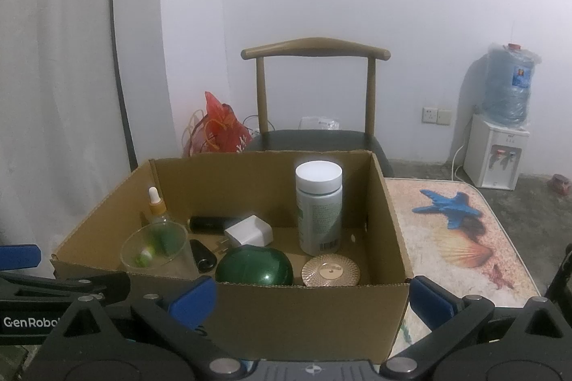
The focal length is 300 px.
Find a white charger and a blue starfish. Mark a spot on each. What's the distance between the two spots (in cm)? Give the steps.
White charger: pixel (248, 231), depth ≈ 35.8 cm
Blue starfish: pixel (449, 207), depth ≈ 44.1 cm
Gap across the image ≈ 29.7 cm
Depth gap = 44.1 - 35.8 = 8.3 cm
Straight-line distance = √(gap across the image² + depth gap²) = √(29.7² + 8.3²) = 30.8 cm
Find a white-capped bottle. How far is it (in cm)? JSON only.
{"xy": [319, 209], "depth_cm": 31.6}
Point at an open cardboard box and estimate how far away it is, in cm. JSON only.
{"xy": [307, 314], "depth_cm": 18.8}
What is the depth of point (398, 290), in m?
0.175
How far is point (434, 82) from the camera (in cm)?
138.9
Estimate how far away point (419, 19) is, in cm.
121.4
